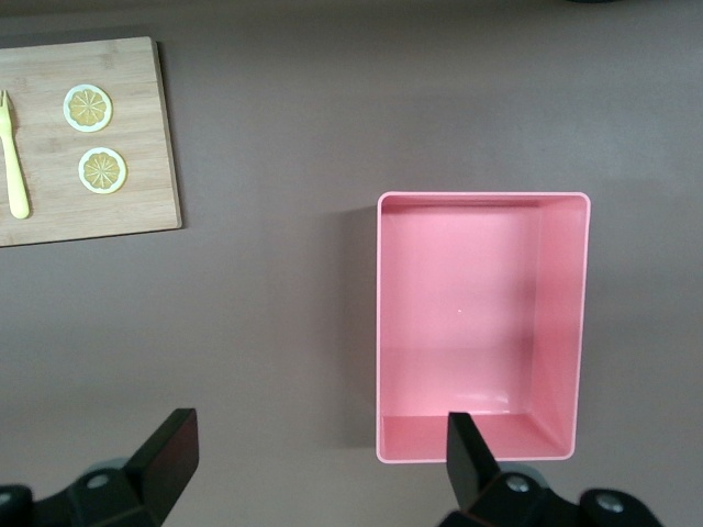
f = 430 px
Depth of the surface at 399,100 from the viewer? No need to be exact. 0.56 metres
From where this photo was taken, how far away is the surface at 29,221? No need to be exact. 0.55 metres
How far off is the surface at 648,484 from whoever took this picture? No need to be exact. 0.62 metres
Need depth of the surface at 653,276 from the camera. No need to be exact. 0.59 metres
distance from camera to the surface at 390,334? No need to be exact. 0.59 metres
